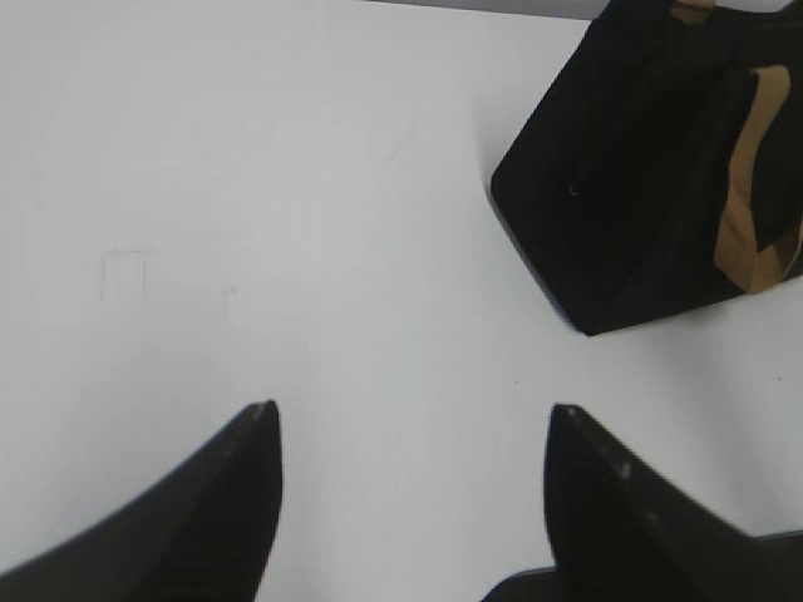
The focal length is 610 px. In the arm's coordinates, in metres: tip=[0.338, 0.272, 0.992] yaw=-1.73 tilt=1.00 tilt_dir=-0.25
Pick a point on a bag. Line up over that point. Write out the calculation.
Bag: pixel (653, 176)
Spot straight below the gripper: below the picture
Gap right in the picture ~ 0.138 m
Gap up in the picture ~ 0.189 m
Picture right, in the arm's axes = (cos(yaw), sin(yaw)) = (cos(-1.73), sin(-1.73)) = (-0.159, -0.987)
Picture up, in the arm's axes = (-sin(yaw), cos(yaw)) = (0.987, -0.159)
Move = gap right * picture right + gap up * picture up = 0.138 * (-0.159, -0.987) + 0.189 * (0.987, -0.159) = (0.165, -0.166) m
Target = tip + move = (0.338, 0.272) + (0.165, -0.166) = (0.503, 0.106) m
Length of the move = sqrt(0.165**2 + (-0.166)**2) = 0.234 m
Lined up before moving (within 0.02 m)? 0.234 >= 0.02, so no
